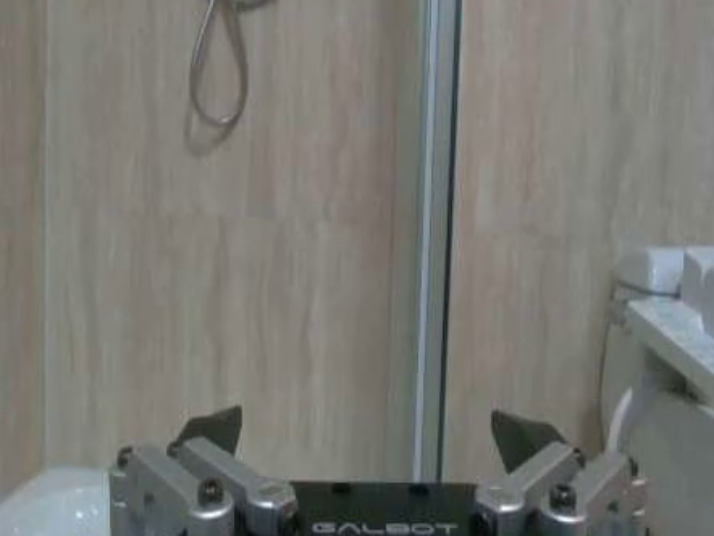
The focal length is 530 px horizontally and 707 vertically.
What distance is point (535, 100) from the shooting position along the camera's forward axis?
1131mm

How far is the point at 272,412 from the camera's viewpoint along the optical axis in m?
1.153

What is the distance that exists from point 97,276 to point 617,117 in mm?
1155

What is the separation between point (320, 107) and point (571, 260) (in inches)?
23.21

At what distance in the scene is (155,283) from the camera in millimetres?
1146

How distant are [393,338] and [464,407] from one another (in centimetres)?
18.9

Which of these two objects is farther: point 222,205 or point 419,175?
point 222,205

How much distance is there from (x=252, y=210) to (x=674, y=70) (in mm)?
926

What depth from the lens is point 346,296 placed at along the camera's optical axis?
1.144 metres

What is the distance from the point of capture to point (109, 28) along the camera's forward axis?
1132mm

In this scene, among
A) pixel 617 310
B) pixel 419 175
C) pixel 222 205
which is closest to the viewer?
pixel 419 175

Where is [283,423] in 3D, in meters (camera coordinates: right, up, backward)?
(-0.161, -0.254, -1.154)

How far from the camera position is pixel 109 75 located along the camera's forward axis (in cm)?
113.5

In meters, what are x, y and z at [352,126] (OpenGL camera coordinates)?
(-0.009, 0.229, -1.134)

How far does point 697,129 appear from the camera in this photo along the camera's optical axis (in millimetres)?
1130

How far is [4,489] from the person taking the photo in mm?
1019

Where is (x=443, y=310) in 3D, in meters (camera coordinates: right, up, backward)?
(0.123, -0.046, -0.764)

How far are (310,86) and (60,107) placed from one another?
55.6cm

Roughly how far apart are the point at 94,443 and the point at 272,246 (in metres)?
0.514

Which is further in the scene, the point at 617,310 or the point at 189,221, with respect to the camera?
the point at 189,221

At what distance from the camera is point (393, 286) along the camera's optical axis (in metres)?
1.138

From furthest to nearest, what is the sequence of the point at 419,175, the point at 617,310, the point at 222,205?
1. the point at 222,205
2. the point at 617,310
3. the point at 419,175
